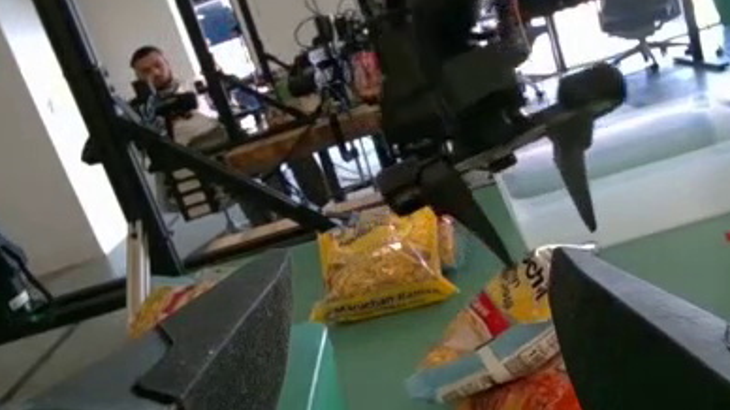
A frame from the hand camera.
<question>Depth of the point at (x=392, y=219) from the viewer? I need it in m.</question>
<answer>0.595 meters</answer>
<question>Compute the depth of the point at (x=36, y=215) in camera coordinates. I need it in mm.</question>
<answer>3678 millimeters</answer>
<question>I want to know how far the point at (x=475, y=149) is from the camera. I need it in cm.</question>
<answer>42.4 centimeters</answer>
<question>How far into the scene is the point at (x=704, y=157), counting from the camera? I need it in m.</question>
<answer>0.508 meters</answer>
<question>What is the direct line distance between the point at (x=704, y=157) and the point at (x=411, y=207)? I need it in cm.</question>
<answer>26.3 centimeters</answer>
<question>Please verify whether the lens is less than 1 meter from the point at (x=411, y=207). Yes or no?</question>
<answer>yes</answer>
